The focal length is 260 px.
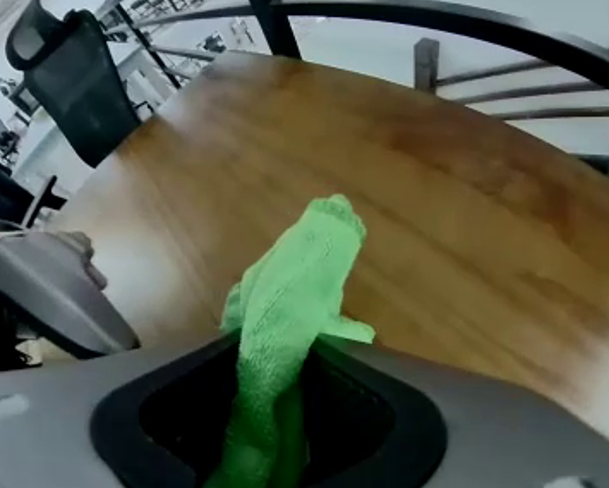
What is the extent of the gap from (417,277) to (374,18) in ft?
1.212

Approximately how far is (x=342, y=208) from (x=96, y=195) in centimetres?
47.1

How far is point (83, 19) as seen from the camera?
1.414 ft

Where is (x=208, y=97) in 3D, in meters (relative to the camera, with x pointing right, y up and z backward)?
(-0.168, 0.258, -0.392)

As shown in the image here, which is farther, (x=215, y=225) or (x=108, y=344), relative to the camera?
(x=215, y=225)

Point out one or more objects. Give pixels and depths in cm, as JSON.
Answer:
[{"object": "green fabric cloth", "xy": [302, 275], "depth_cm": 9.5}]

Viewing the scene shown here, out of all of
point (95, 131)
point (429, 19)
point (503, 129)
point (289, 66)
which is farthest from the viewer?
point (95, 131)

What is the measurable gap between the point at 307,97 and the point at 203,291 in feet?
0.903

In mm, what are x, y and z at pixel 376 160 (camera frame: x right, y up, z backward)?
(72, 81, -244)

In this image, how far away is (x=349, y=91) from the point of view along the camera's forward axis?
0.971 ft

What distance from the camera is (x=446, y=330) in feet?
0.571

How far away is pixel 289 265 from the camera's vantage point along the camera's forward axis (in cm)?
9.8

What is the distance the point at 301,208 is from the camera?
24.7 cm

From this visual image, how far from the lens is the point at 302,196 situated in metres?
0.252

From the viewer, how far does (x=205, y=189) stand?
29.6 cm

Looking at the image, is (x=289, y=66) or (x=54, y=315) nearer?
(x=54, y=315)

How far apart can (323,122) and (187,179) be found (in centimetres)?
19.0

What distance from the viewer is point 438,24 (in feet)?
0.811
